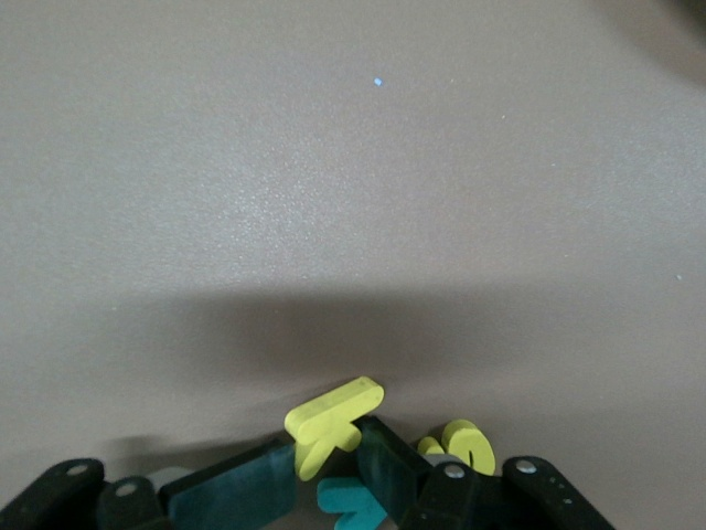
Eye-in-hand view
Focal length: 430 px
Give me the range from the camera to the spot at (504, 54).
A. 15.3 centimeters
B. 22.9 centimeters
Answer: A
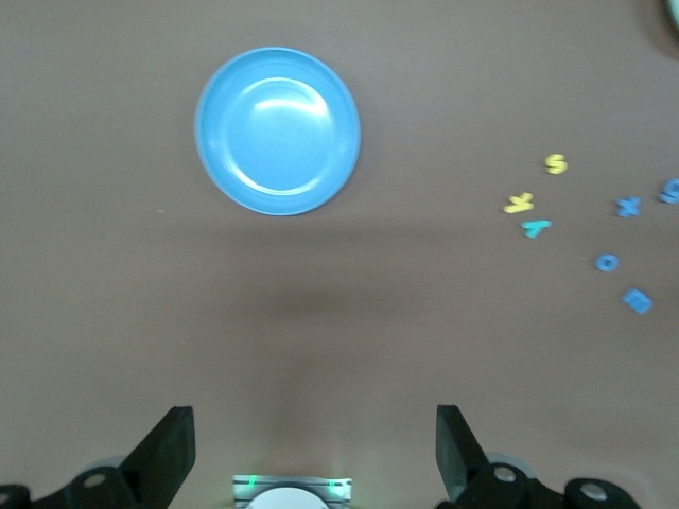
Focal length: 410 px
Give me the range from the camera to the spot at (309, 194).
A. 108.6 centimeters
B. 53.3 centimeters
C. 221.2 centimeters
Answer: B
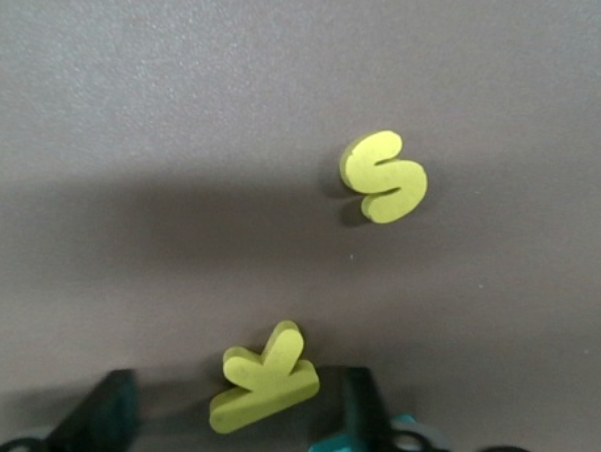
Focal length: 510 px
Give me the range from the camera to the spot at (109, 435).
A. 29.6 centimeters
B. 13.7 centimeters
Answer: B
